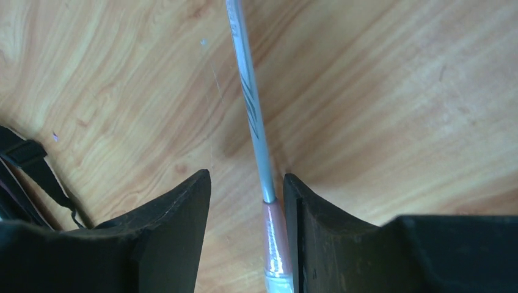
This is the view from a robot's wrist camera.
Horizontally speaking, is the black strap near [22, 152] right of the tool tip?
No.
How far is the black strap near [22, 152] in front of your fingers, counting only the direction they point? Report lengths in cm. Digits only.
4.2
